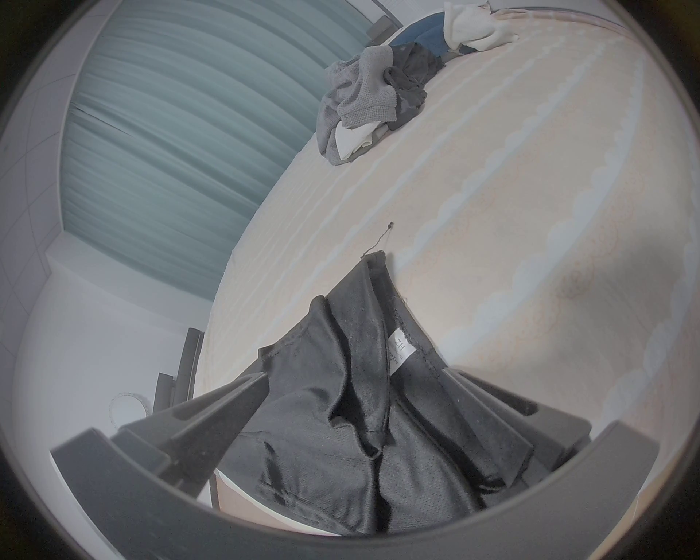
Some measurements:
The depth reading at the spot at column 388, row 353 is 11.5 cm.
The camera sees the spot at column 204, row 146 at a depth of 104.2 cm.
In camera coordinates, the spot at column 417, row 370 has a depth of 10.1 cm.
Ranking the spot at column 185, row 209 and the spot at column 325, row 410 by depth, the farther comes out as the spot at column 185, row 209.
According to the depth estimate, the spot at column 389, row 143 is 23.3 cm from the camera.
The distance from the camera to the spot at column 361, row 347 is 12.0 cm.
